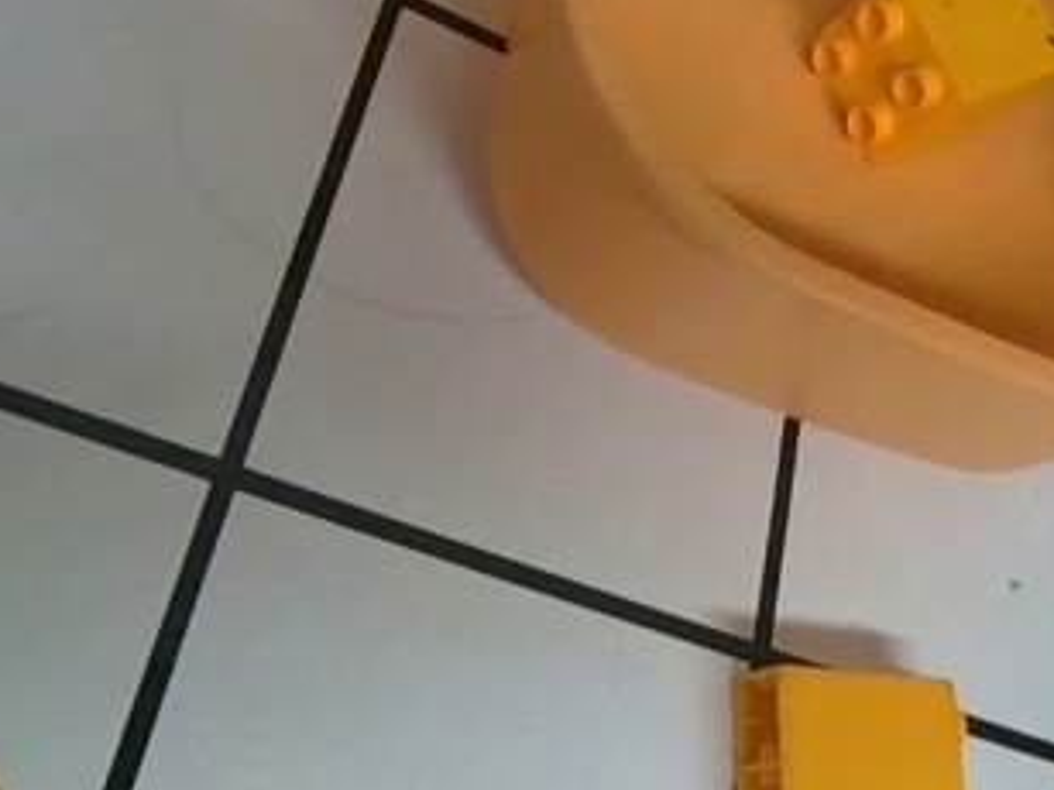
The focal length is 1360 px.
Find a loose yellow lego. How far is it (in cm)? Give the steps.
Location: (846, 767)
Edge pixels: (736, 765), (966, 765)
Apparent size = 966 − 736 = 230 px
Physical size ≈ 4.1 cm
Distance = focal length × physical size ÷ apparent size = 1360 × 4.1 ÷ 230 = 24.2 cm
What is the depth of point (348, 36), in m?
0.250
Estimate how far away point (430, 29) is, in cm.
26.0
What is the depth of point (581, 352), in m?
0.250
